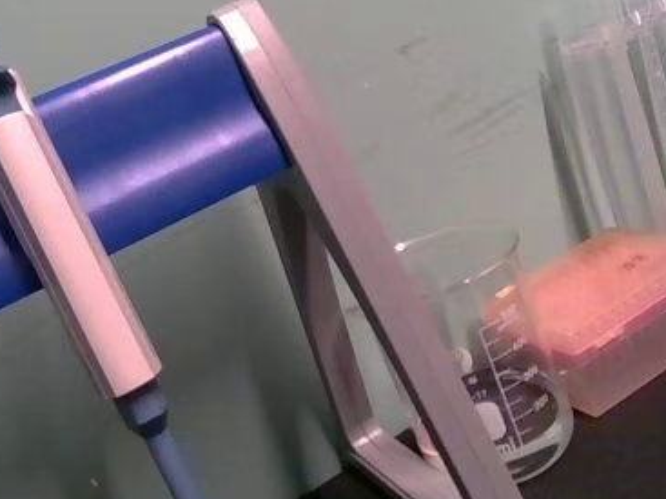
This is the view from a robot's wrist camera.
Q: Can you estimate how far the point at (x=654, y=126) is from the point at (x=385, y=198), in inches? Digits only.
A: 9.5
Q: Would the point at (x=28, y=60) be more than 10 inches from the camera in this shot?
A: yes
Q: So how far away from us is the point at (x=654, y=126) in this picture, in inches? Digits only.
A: 22.7
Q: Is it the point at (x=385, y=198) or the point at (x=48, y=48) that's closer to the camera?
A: point at (x=48, y=48)
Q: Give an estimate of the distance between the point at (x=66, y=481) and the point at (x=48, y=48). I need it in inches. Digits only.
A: 9.9
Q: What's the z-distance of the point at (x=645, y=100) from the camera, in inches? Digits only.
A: 22.4
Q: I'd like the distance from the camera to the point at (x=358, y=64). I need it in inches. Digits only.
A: 18.7
